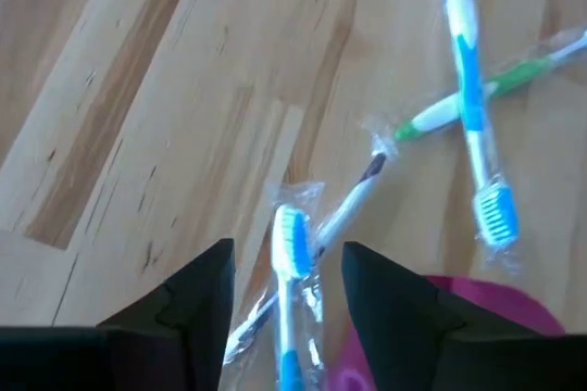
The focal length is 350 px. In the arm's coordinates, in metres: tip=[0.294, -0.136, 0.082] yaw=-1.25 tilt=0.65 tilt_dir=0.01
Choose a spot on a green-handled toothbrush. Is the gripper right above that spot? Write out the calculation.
Green-handled toothbrush: pixel (441, 114)
Where the gripper would land: (241, 274)
Offset right in the image ≈ 0.116 m
Offset up in the image ≈ 0.093 m
Image right, in the arm's axes = (cos(yaw), sin(yaw)) = (cos(-1.25), sin(-1.25)) = (0.315, -0.949)
Image up, in the arm's axes = (-sin(yaw), cos(yaw)) = (0.949, 0.315)
Move = offset right × image right + offset up × image up = 0.116 × (0.315, -0.949) + 0.093 × (0.949, 0.315) = (0.125, -0.081) m
New position = tip + move = (0.294, -0.136) + (0.125, -0.081) = (0.419, -0.217) m
Distance to move = √(0.125² + (-0.081)²) = 0.149 m
Lined up (within 0.02 m)? 0.149 ≥ 0.02, so no
